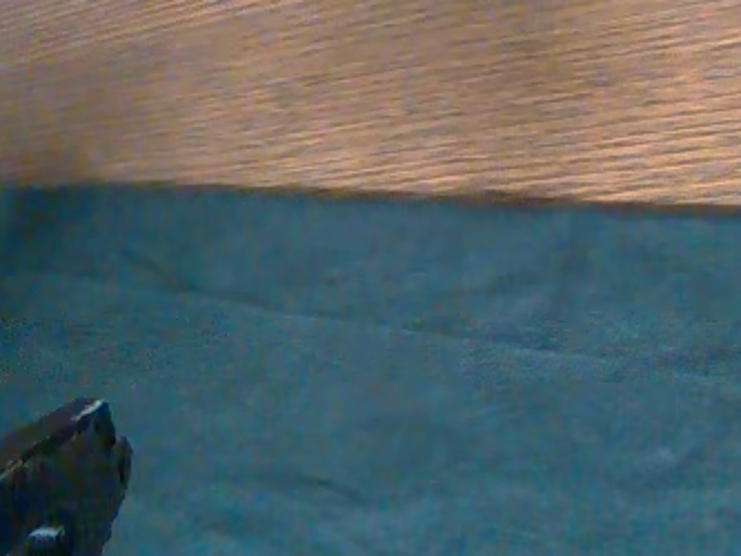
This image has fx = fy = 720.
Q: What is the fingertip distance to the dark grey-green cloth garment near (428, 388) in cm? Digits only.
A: 11.2
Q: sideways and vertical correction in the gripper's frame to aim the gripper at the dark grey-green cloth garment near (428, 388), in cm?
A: 0.8 left, then 6.8 down
